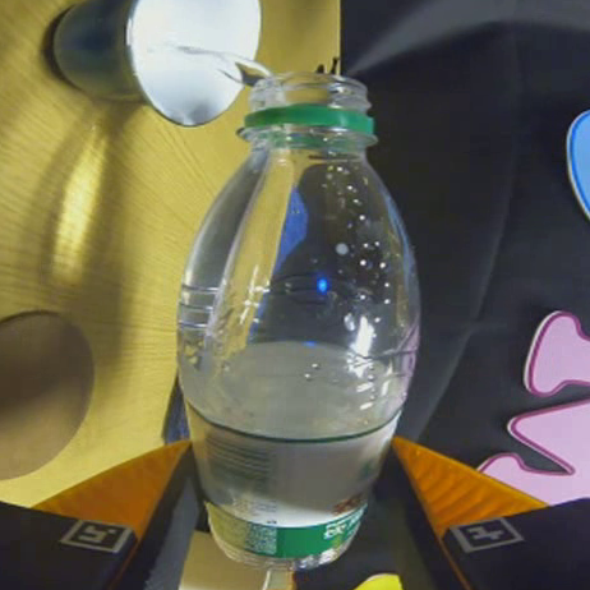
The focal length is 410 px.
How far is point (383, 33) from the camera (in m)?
0.459
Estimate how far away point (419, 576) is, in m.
0.071
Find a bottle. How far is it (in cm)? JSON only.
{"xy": [300, 273], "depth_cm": 9.1}
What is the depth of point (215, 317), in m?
0.097
